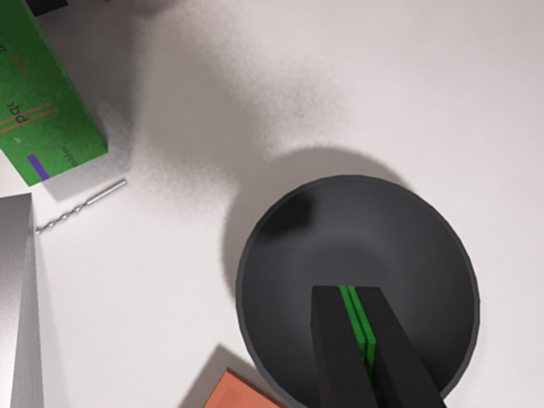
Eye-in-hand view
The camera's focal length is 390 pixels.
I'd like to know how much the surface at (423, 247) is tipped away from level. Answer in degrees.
49

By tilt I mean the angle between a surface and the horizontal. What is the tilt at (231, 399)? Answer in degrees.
0

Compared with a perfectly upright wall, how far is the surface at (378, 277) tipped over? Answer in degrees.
90

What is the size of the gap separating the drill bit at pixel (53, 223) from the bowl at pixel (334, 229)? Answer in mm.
83

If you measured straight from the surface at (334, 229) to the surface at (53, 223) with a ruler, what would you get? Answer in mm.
153

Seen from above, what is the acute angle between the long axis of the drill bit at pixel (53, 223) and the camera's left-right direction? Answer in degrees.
35

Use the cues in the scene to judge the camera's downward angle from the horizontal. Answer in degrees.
74

